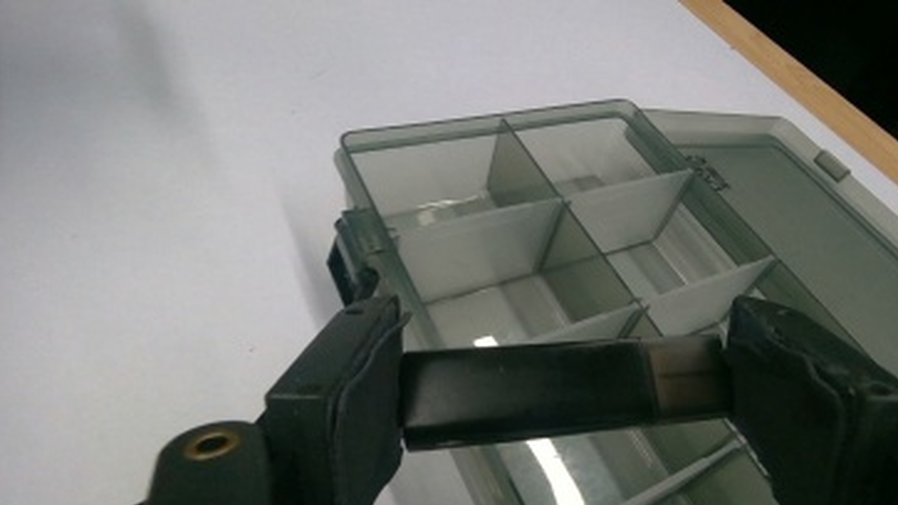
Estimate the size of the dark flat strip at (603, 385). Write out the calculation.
True size ≈ 5.2 cm
Edges: (403, 403), (728, 375)
Apparent size = √((728 − 403)² + (403 − 375)²) = 326 px
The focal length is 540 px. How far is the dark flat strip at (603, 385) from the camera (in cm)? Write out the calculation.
Distance = focal length × true size ÷ apparent size = 540 × 5.2 ÷ 326 = 8.6 cm
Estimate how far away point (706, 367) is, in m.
0.086
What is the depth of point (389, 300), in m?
0.090
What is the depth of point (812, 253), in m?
0.266
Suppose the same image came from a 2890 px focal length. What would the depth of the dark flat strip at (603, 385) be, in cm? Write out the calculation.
Distance = focal length × true size ÷ apparent size = 2890 × 5.2 ÷ 326 = 46.1 cm
